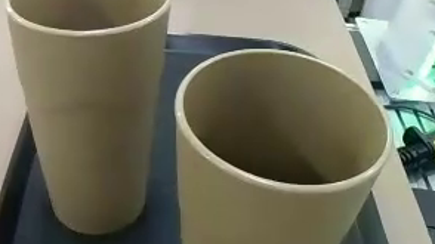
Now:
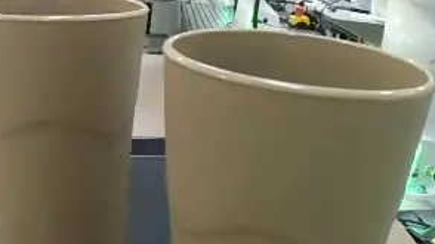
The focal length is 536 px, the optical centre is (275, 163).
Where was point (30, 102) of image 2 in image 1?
[69, 93]
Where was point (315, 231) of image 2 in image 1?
out of view
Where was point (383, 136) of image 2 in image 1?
[333, 207]
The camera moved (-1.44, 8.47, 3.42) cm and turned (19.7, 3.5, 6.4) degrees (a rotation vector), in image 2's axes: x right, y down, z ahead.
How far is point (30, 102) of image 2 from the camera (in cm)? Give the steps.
Match in image 1: (69, 93)
Lens distortion: too large to triangulate
Depth ≈ 19.6 cm
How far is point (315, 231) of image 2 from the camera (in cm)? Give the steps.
Match in image 1: out of view, so can't triangulate
Depth ≈ 15.0 cm
